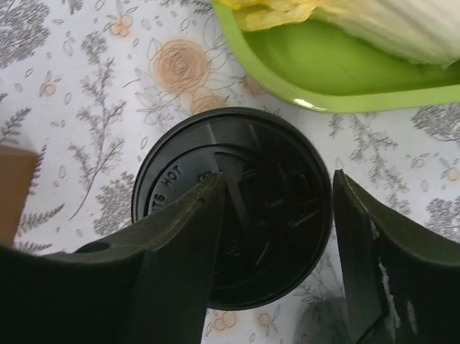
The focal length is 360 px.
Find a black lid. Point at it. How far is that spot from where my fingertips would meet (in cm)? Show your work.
Where the fingertips would meet: at (278, 182), depth ~ 14.9 cm
Black lid: at (278, 209), depth ~ 15.3 cm
Ahead = object depth - fingertip depth = 15.3 - 14.9 = 0.4 cm
Right of the fingertips ~ 0.0 cm
Down from the fingertips ~ 1.2 cm
Straight-line distance = sqrt(ahead**2 + right**2 + down**2) = sqrt(0.4**2 + 0.0**2 + 1.2**2) = 1.3 cm
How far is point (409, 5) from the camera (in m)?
0.184
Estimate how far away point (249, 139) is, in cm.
15.2
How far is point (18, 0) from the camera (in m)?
0.255
